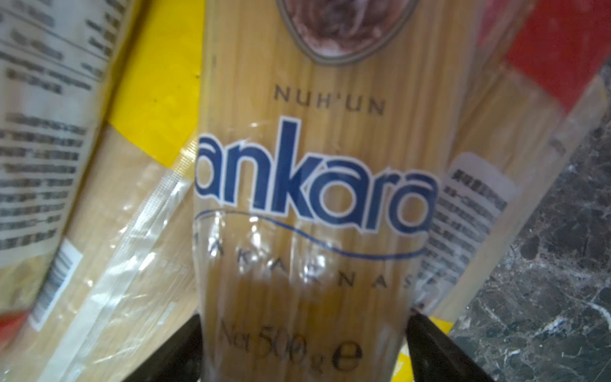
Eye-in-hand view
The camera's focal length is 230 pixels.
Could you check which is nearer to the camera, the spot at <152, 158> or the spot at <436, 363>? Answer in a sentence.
Looking at the spot at <152, 158> and the spot at <436, 363>, what sits nearer the lens is the spot at <436, 363>.

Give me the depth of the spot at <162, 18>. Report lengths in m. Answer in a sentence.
The depth of the spot at <162, 18> is 0.078 m.

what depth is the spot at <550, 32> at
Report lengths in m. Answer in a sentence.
The image puts the spot at <550, 32> at a depth of 0.076 m.

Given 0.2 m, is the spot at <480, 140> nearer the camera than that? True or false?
True

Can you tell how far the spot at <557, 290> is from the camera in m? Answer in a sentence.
The image puts the spot at <557, 290> at a depth of 0.172 m.

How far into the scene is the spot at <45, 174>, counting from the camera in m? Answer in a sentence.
The scene depth at the spot at <45, 174> is 0.071 m.

